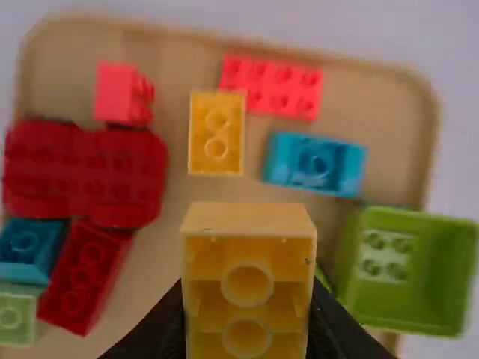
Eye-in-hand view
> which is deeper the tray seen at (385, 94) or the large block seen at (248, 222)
The tray.
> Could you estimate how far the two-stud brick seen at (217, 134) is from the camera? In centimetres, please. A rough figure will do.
17 cm.
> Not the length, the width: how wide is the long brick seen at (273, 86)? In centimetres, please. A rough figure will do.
4 cm.
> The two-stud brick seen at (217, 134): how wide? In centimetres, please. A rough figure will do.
3 cm.
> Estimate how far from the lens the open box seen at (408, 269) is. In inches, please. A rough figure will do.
7 in.
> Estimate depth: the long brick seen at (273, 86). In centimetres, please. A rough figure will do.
18 cm.
